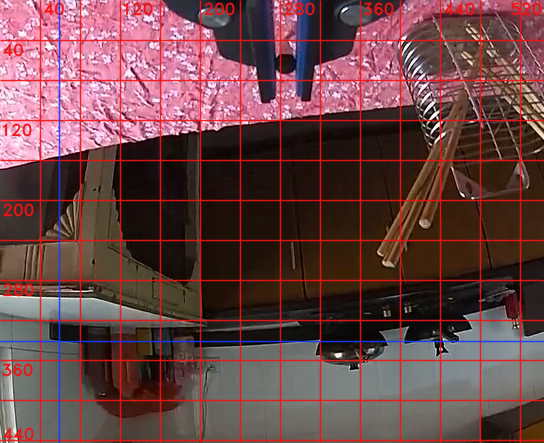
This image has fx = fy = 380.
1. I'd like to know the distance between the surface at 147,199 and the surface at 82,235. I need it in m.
0.412 metres
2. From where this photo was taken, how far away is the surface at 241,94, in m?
0.427 metres
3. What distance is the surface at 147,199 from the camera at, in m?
1.123 metres
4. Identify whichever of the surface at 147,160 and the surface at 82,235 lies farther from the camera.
The surface at 147,160
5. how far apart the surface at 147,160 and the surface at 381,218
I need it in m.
0.902 metres
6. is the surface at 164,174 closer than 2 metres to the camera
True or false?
True
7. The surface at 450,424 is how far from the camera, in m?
1.628 metres
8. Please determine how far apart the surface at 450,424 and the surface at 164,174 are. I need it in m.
1.824 metres
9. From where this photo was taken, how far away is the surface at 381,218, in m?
1.460 metres
